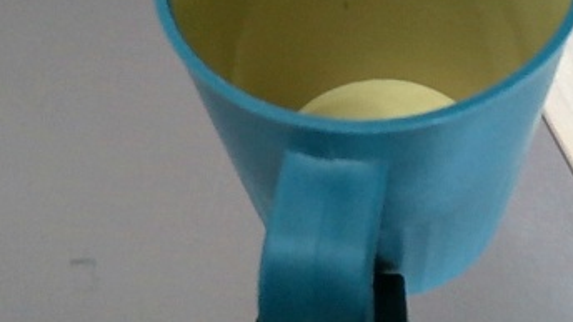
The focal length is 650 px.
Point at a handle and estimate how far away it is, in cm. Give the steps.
Location: (323, 227)
Endpoints: (260, 270), (371, 278)
Size in pixels = √((371 - 260)² + (278 - 270)²) = 111 px
Actual size ≈ 1.8 cm
Distance = focal length × actual size / size in pixels = 650 × 1.8 / 111 = 10.5 cm
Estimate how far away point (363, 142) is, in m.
0.103
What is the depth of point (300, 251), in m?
0.103
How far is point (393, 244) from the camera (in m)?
0.138
